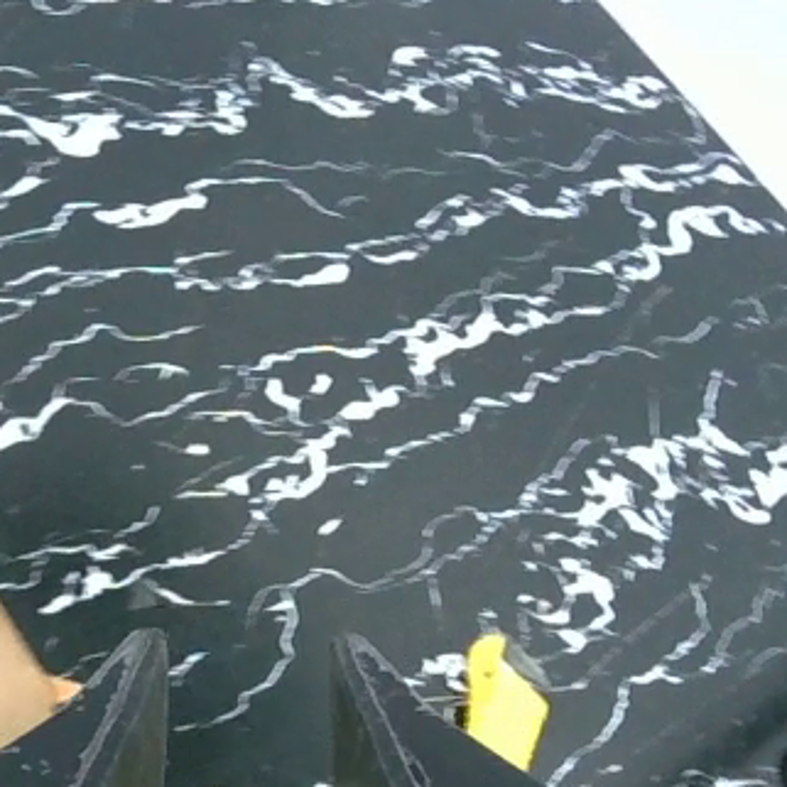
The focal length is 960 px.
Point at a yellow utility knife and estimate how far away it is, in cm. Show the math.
Pixel: (506, 709)
Edge pixels: (467, 699), (548, 702)
Size in the image = sqrt((548 - 467)^2 + (702 - 699)^2) = 81 px
Physical size: about 3.0 cm
Distance = focal length * physical size / size in the image = 960 * 3.0 / 81 = 35.6 cm
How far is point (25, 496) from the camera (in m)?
0.344
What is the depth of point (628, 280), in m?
0.508
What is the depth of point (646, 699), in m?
0.381
